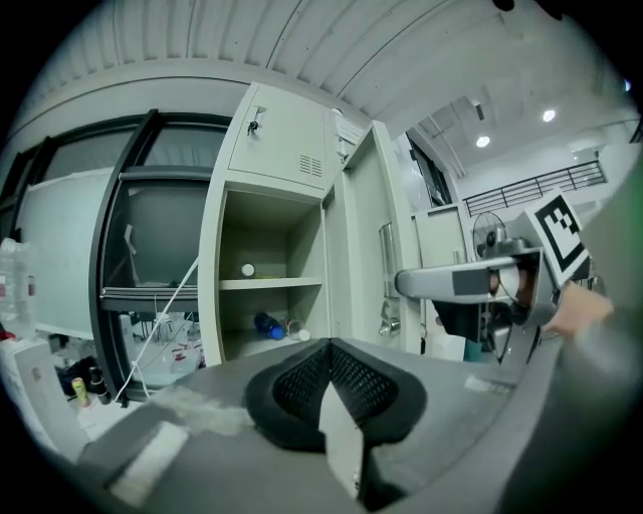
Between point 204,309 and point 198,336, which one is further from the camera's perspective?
point 198,336

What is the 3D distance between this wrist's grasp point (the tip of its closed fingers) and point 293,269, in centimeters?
53.6

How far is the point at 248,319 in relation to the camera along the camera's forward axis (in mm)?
602

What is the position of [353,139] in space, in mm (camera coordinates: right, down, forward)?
(109, -488, 504)

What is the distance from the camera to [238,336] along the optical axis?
49.2cm

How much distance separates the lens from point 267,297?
0.661 meters

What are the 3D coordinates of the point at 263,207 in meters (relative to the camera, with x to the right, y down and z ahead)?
(-0.180, -0.156, 0.409)

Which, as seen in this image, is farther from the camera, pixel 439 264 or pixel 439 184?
pixel 439 184

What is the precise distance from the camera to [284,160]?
0.343 m

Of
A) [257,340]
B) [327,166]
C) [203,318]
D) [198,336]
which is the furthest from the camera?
[198,336]

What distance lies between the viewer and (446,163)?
369.6 centimetres

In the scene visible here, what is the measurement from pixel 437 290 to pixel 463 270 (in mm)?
24

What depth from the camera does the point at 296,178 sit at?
13.96 inches

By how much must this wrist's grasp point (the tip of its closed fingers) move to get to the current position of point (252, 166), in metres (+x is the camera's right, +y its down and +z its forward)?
(-0.177, -0.274, 0.188)

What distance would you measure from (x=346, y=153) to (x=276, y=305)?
0.698 meters

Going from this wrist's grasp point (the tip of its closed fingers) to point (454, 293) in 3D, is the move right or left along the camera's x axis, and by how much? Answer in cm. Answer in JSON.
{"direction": "right", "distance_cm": 8.3}

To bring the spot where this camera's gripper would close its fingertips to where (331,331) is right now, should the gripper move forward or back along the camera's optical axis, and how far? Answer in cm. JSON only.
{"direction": "forward", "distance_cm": 24.7}

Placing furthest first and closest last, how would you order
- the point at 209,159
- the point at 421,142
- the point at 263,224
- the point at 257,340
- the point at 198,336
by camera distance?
the point at 421,142, the point at 198,336, the point at 209,159, the point at 263,224, the point at 257,340

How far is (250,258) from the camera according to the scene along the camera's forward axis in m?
0.635

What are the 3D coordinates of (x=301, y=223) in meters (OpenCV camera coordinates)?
(-0.089, -0.140, 0.552)

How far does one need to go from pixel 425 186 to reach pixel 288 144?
117.5 cm

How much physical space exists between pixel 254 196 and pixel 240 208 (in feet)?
0.315

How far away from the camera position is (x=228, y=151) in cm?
27.0

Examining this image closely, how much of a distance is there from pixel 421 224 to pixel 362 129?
1.713 feet

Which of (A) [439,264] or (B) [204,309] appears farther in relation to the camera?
(A) [439,264]

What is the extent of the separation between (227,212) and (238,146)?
8.01 inches

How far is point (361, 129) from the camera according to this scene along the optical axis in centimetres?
55.7
